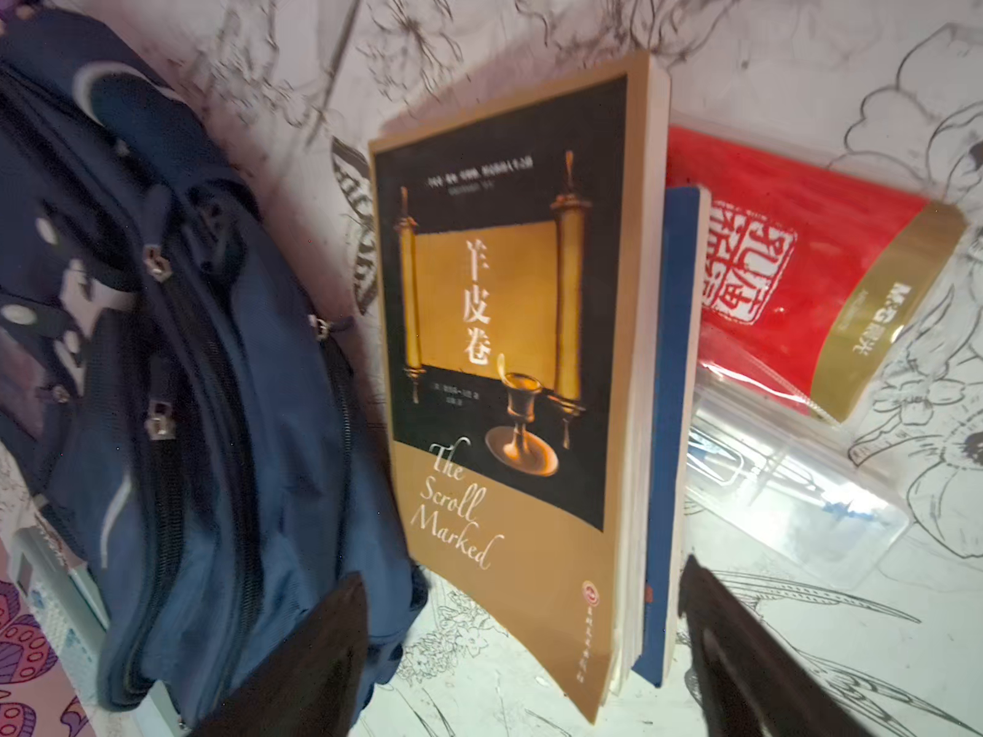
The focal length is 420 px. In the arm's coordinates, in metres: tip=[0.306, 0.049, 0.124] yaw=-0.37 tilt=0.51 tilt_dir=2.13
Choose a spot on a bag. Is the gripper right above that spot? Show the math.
Bag: pixel (147, 364)
Spot straight below the gripper: (588, 481)
Gap right in the picture ≈ -0.242 m
Gap up in the picture ≈ 0.026 m
Picture right, in the arm's axes = (cos(yaw), sin(yaw)) = (cos(-0.37), sin(-0.37)) = (0.932, -0.362)
Picture up, in the arm's axes = (-sin(yaw), cos(yaw)) = (0.362, 0.932)
Move = gap right · picture right + gap up · picture up = -0.242 · (0.932, -0.362) + 0.026 · (0.362, 0.932) = (-0.216, 0.112) m
Goal = tip + move = (0.306, 0.049) + (-0.216, 0.112) = (0.090, 0.161) m
Length of the move = √((-0.216)² + 0.112²) = 0.243 m
Lined up (within 0.02 m)? 0.243 ≥ 0.02, so no
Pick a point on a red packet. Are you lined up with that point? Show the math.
Red packet: pixel (827, 249)
Spot straight below the gripper: (588, 481)
Gap right in the picture ≈ 0.073 m
Gap up in the picture ≈ 0.077 m
Picture right, in the arm's axes = (cos(yaw), sin(yaw)) = (cos(-0.37), sin(-0.37)) = (0.932, -0.362)
Picture up, in the arm's axes = (-sin(yaw), cos(yaw)) = (0.362, 0.932)
Move = gap right · picture right + gap up · picture up = 0.073 · (0.932, -0.362) + 0.077 · (0.362, 0.932) = (0.096, 0.045) m
Goal = tip + move = (0.306, 0.049) + (0.096, 0.045) = (0.402, 0.094) m
Length of the move = √(0.096² + 0.045²) = 0.106 m
Lined up (within 0.02 m)? 0.106 ≥ 0.02, so no
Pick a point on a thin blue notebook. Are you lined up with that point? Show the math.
Thin blue notebook: pixel (688, 201)
Spot straight below the gripper: (588, 481)
Gap right in the picture ≈ 0.027 m
Gap up in the picture ≈ 0.091 m
Picture right, in the arm's axes = (cos(yaw), sin(yaw)) = (cos(-0.37), sin(-0.37)) = (0.932, -0.362)
Picture up, in the arm's axes = (-sin(yaw), cos(yaw)) = (0.362, 0.932)
Move = gap right · picture right + gap up · picture up = 0.027 · (0.932, -0.362) + 0.091 · (0.362, 0.932) = (0.058, 0.075) m
Goal = tip + move = (0.306, 0.049) + (0.058, 0.075) = (0.364, 0.124) m
Length of the move = √(0.058² + 0.075²) = 0.095 m
Lined up (within 0.02 m)? 0.095 ≥ 0.02, so no
